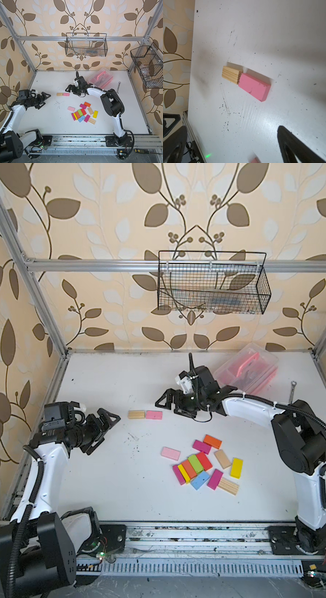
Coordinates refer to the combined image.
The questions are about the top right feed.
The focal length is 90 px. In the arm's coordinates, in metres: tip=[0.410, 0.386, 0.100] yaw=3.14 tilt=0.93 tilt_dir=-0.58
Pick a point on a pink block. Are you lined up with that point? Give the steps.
Pink block: pixel (254, 86)
Going straight down, the gripper lands at: (271, 111)
Error right in the picture: about -0.025 m
Error up in the picture: about 0.039 m
Picture right, in the arm's axes = (cos(yaw), sin(yaw)) = (cos(3.14), sin(3.14)) = (-1.000, 0.002)
Picture up, in the arm's axes = (-sin(yaw), cos(yaw)) = (-0.002, -1.000)
Move = error right * picture right + error up * picture up = -0.025 * (-1.000, 0.002) + 0.039 * (-0.002, -1.000) = (0.025, -0.039) m
Target = tip + move = (0.410, 0.386) + (0.025, -0.039) = (0.435, 0.347) m
Length of the move = sqrt(0.025^2 + (-0.039)^2) = 0.046 m
Lined up (within 0.02 m)? 0.046 >= 0.02, so no
